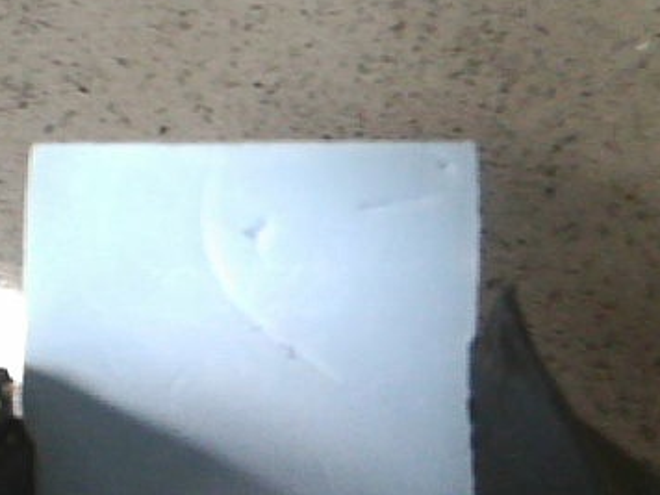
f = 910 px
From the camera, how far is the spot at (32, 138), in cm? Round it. Somewhere near 25 cm.
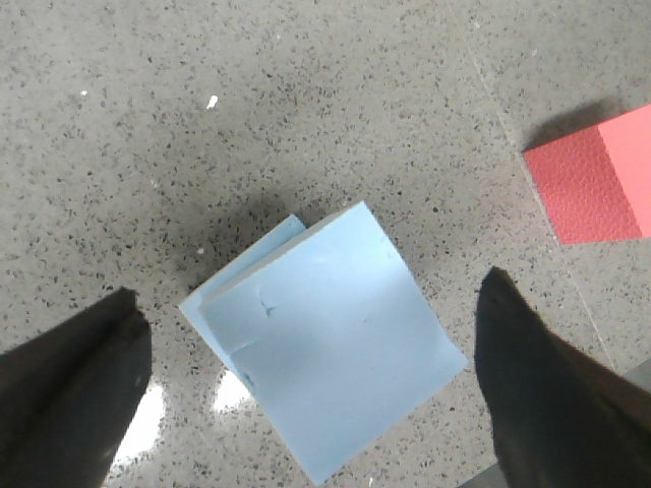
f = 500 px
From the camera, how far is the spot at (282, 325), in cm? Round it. Somewhere near 14 cm.
